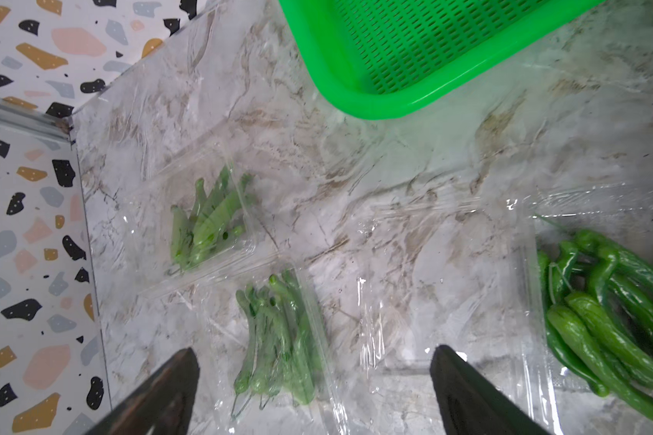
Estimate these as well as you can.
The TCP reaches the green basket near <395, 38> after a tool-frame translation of 9 cm right, 12 cm up and 27 cm forward.
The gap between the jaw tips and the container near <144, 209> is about 40 cm.
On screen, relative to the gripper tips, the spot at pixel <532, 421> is lower.
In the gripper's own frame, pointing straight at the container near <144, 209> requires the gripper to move down.
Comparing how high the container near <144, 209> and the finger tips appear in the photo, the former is higher.
